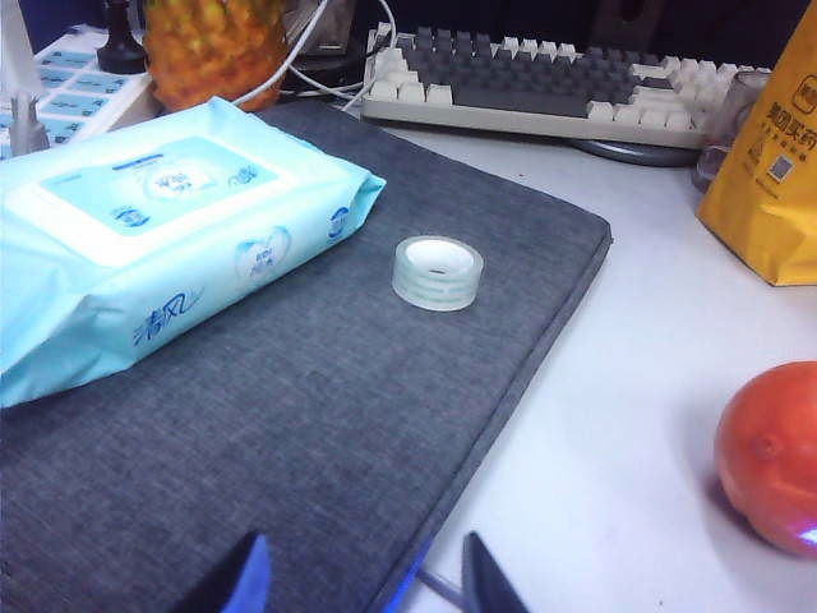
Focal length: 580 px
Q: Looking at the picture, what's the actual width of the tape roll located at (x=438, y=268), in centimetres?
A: 4.4 centimetres.
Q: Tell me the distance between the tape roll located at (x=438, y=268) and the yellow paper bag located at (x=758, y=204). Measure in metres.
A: 0.240 metres.
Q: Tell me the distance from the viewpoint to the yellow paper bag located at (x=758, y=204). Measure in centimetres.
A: 38.8 centimetres.
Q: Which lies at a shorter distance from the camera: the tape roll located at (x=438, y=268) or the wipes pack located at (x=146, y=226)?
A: The wipes pack.
